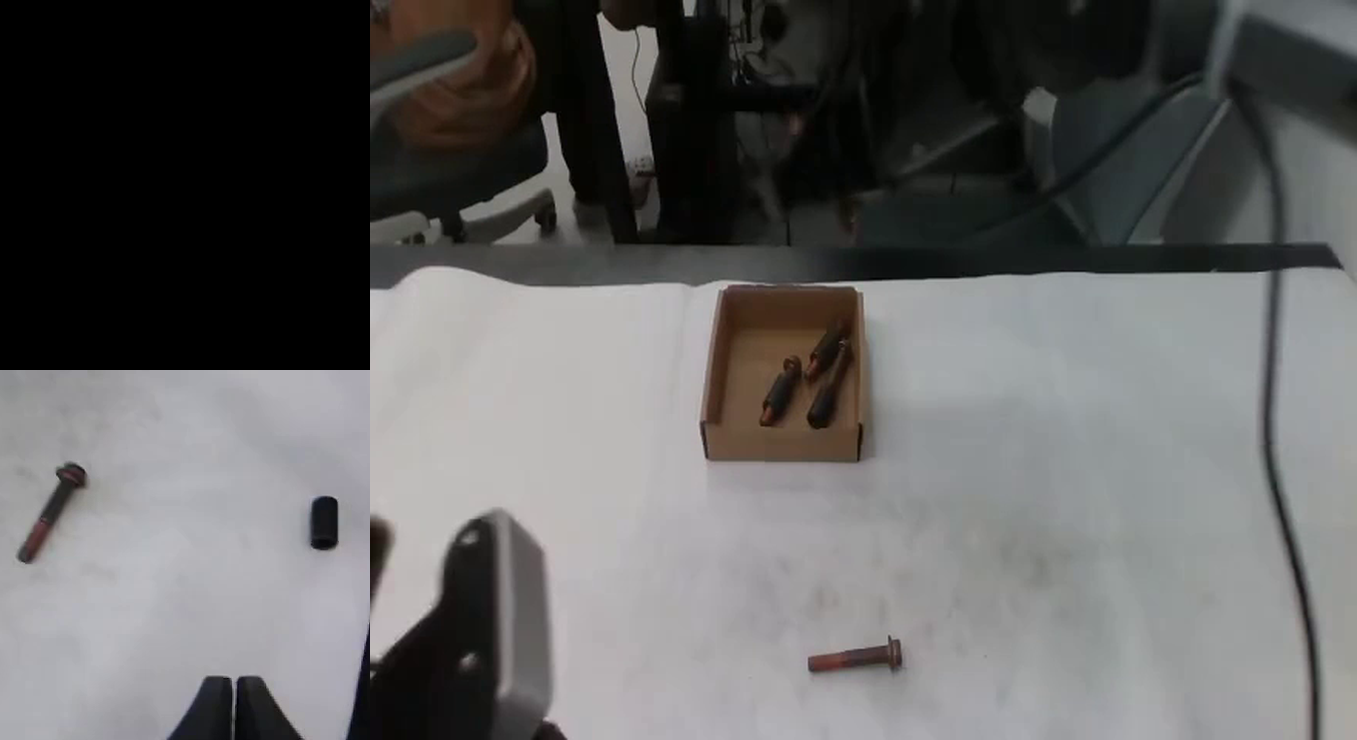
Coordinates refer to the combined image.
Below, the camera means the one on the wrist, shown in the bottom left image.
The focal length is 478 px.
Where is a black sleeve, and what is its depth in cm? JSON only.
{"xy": [324, 521], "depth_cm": 31.2}
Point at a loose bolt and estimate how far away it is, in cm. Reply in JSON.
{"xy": [50, 515], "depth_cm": 30.5}
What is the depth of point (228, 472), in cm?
34.2
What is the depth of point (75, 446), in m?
0.340
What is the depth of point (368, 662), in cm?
28.3
